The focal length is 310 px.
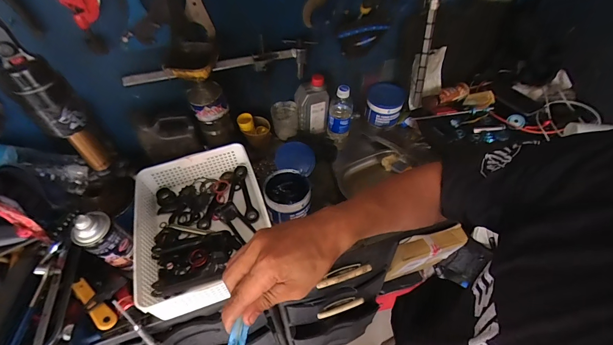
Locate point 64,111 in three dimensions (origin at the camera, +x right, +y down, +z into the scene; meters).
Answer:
(-0.303, -0.076, 0.391)

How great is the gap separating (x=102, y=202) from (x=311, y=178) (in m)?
0.46

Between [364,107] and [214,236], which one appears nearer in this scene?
[214,236]

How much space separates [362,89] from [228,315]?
736mm

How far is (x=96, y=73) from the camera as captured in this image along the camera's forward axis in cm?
62.0

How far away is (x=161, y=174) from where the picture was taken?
723 millimetres

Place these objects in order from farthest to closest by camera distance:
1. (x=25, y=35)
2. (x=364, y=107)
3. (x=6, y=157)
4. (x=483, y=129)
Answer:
1. (x=364, y=107)
2. (x=483, y=129)
3. (x=6, y=157)
4. (x=25, y=35)

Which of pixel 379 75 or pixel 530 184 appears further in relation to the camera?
pixel 379 75

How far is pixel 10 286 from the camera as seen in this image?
0.55 m

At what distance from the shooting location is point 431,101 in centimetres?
87.2

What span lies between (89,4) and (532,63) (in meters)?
1.05

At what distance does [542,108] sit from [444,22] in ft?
1.14

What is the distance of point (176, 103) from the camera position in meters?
0.69

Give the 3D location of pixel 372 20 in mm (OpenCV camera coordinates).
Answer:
(154, -354, 733)

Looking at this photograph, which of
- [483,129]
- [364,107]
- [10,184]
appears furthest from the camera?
[364,107]

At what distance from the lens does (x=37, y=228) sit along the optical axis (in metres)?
0.51

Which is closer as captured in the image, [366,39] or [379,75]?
[366,39]

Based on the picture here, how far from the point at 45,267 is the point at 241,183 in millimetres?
391

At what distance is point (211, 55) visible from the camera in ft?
2.01

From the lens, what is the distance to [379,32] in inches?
28.95

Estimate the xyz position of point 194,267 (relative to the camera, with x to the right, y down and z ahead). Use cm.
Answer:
(-21.8, 18.6, 61.2)

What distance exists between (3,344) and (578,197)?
0.76m

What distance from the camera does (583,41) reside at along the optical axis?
2.673ft
